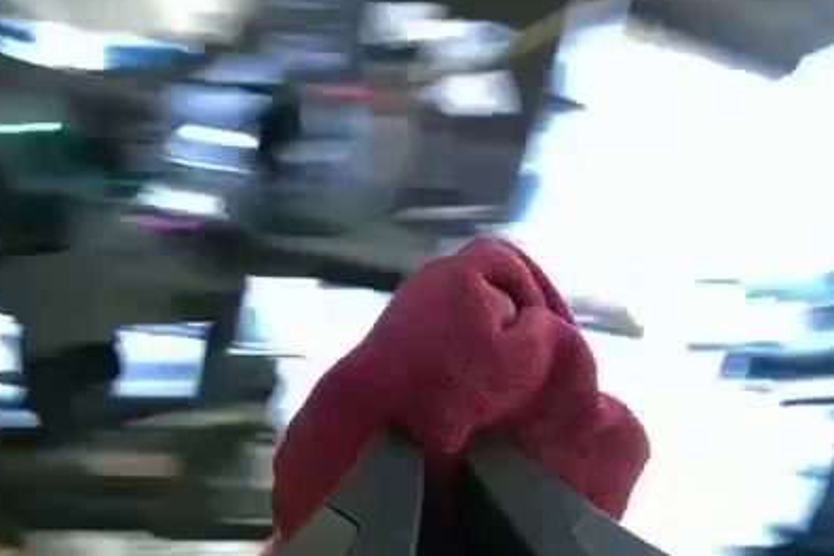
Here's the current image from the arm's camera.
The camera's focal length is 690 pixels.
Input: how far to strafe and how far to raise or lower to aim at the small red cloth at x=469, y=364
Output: right: 3 millimetres, up: 18 millimetres
